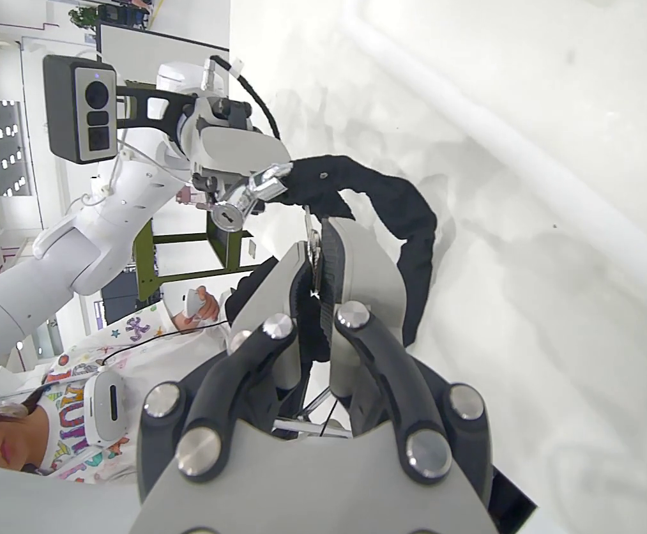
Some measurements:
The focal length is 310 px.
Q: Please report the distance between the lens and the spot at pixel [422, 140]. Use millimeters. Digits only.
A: 238
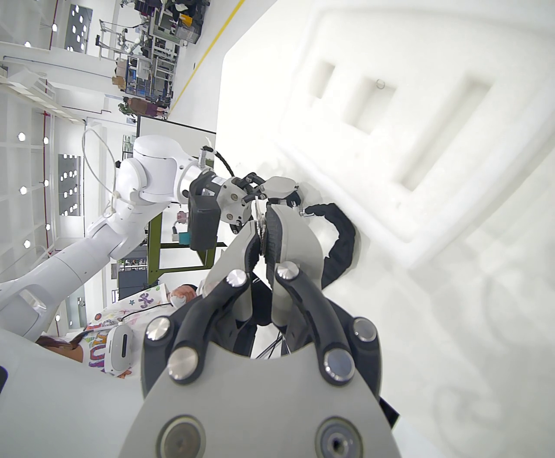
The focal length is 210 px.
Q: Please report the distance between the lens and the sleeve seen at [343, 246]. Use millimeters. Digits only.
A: 260
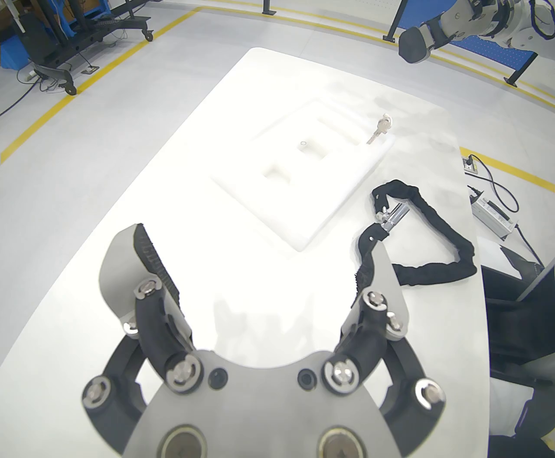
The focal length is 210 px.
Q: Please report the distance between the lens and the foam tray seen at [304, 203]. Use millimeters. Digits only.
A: 307
